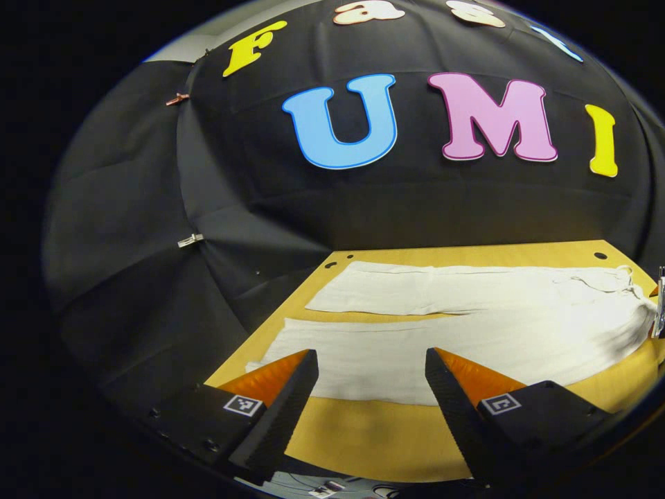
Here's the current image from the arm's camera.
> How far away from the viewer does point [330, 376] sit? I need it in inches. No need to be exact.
12 in.
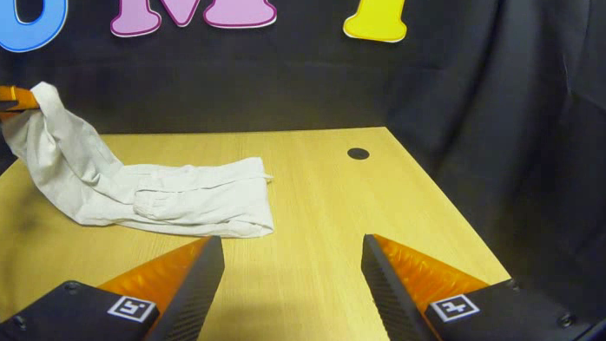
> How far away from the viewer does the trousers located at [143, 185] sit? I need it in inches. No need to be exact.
20 in.
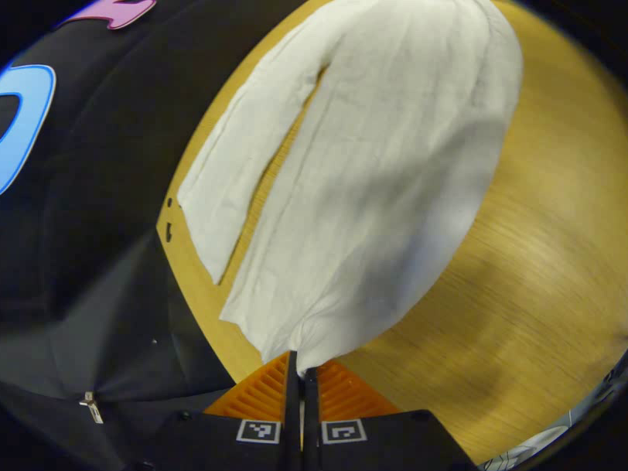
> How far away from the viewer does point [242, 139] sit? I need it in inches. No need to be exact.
12 in.
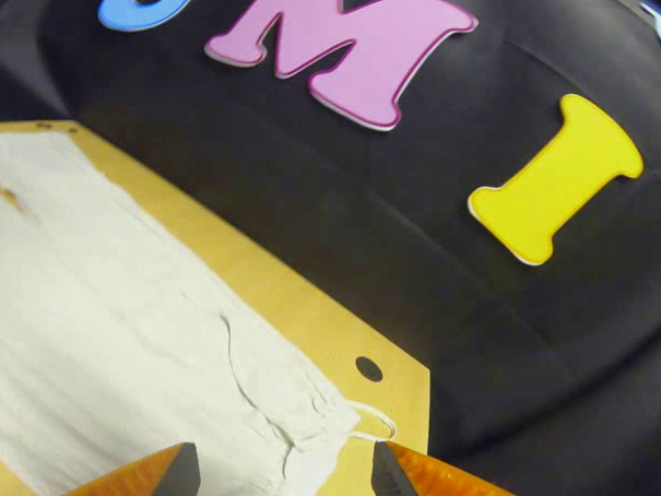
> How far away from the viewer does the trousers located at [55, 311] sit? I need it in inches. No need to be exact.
10 in.
